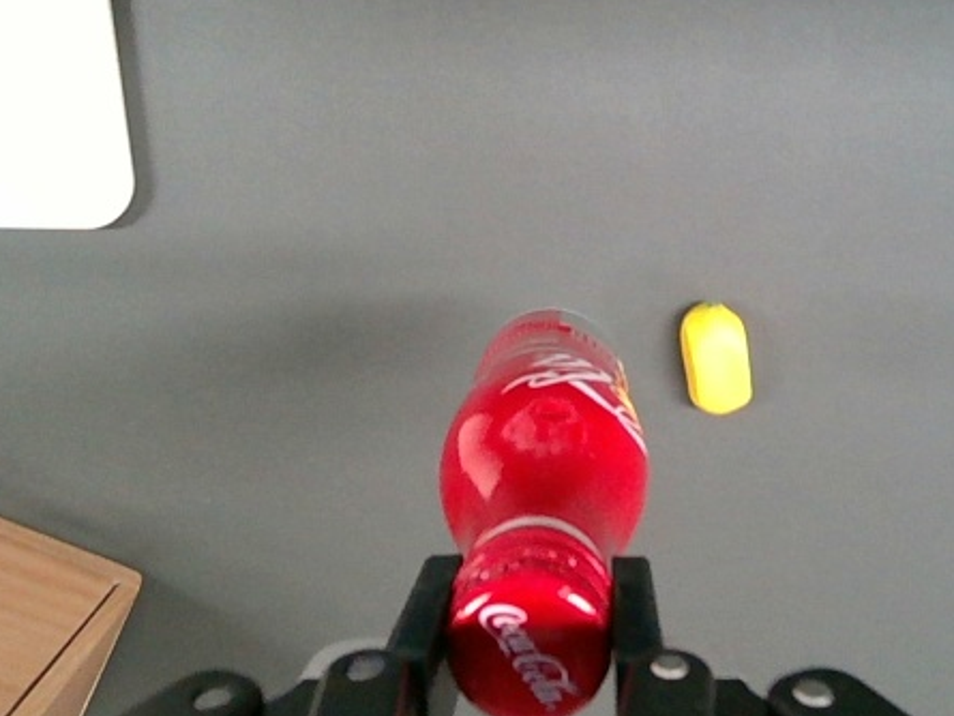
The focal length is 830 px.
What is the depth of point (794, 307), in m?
0.61
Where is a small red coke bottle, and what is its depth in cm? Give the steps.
Position in the image: (547, 459)
Opposite edges: (446, 516), (639, 516)
Apparent size = 639 - 446 = 193 px
Physical size ≈ 4.3 cm
Distance = focal length * physical size / apparent size = 830 * 4.3 / 193 = 18.5 cm
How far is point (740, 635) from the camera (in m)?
0.69
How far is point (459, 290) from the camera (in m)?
0.59
